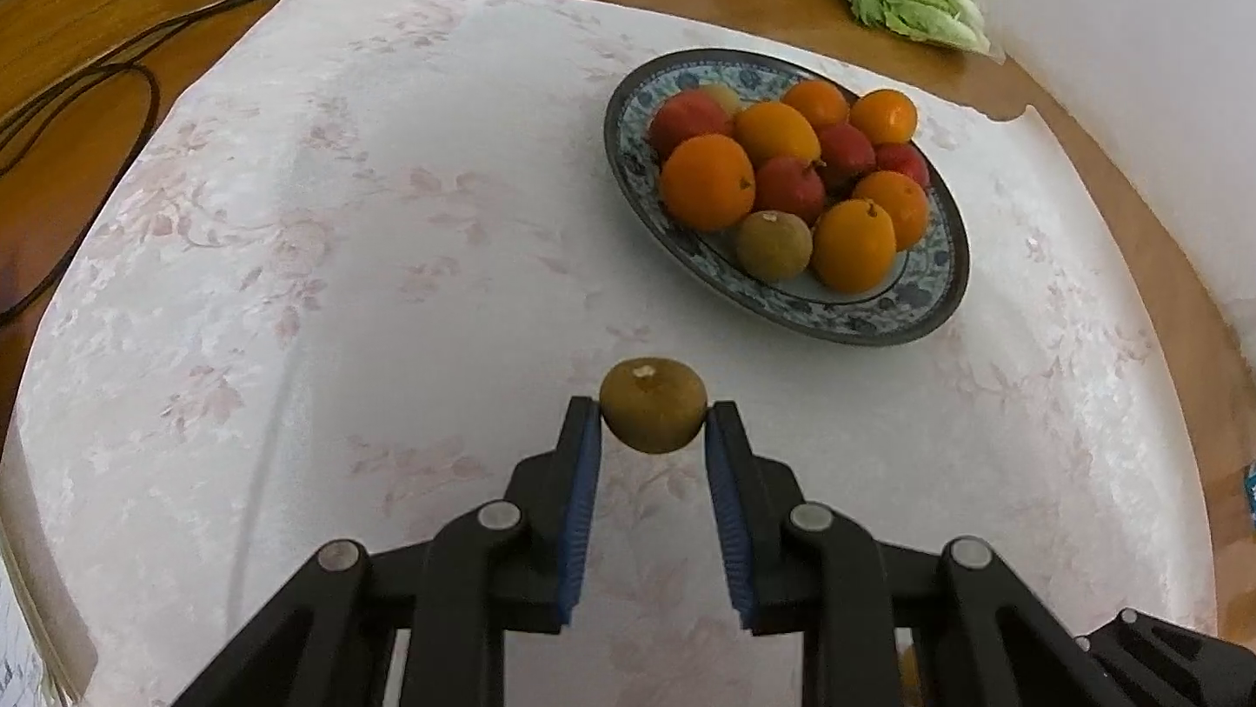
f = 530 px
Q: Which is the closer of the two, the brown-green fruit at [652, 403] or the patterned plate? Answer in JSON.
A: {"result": "brown-green fruit"}
